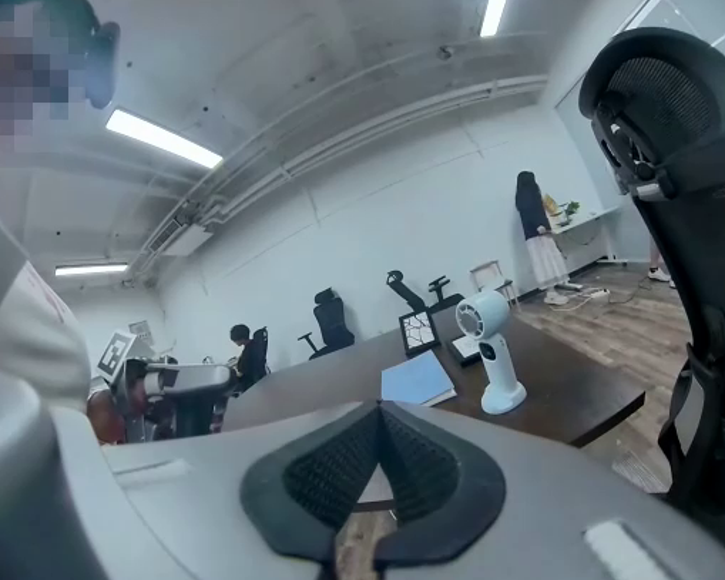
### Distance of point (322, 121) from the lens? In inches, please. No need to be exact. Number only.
105

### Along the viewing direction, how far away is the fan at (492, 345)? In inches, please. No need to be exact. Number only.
10

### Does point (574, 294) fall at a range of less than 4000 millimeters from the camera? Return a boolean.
true

